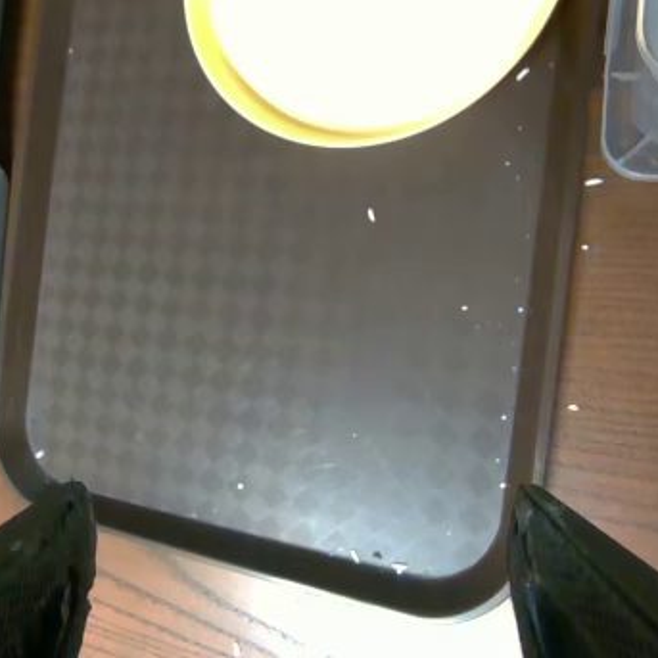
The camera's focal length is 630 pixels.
Is the round pale-yellow plate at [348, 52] positioned less than 50 cm from the arm's fingertips? Answer yes or no. Yes.
Does the direction the gripper faces take it within 3.9 cm of the black tray at [281, 357]? Answer yes or no. No.
How much more must the gripper move forward for its fingers to be level with the black tray at [281, 357]? [centimetres] No need to be exact. 21 cm.
